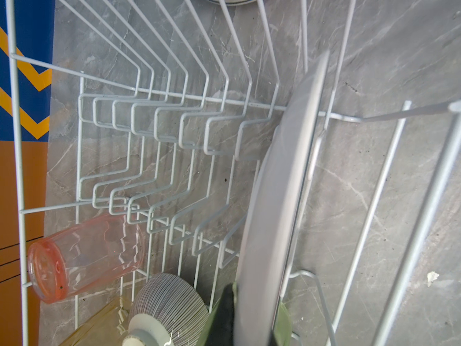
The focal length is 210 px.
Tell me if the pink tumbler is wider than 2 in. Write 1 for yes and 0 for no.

1

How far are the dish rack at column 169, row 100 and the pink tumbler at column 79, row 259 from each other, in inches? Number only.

7.7

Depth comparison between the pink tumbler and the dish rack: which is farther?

dish rack

